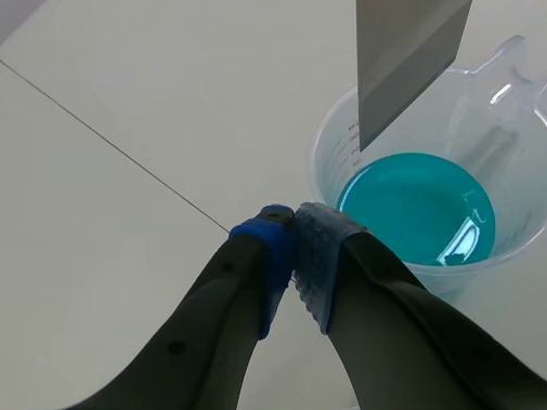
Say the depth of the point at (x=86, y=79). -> roughly 35.5 cm
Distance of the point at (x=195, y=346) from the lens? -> roughly 6.9 cm
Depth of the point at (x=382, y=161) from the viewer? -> roughly 24.3 cm
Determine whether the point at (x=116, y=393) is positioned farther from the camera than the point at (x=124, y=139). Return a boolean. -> false
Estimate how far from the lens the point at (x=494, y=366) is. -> roughly 6.5 cm
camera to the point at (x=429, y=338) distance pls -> roughly 7.1 cm
